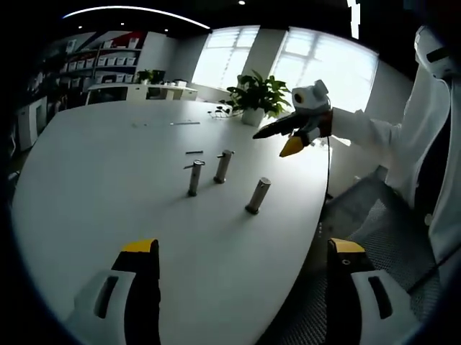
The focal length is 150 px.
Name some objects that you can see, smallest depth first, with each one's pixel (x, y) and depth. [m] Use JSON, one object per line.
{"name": "small metal rod", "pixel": [196, 167], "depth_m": 0.223}
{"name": "metal cylinder", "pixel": [263, 184], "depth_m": 0.234}
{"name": "metal cylinder", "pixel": [225, 158], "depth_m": 0.283}
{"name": "green potted plant", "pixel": [257, 98], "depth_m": 0.831}
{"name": "green potted plant", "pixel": [145, 77], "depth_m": 2.185}
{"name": "white storage bin", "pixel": [128, 78], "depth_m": 3.020}

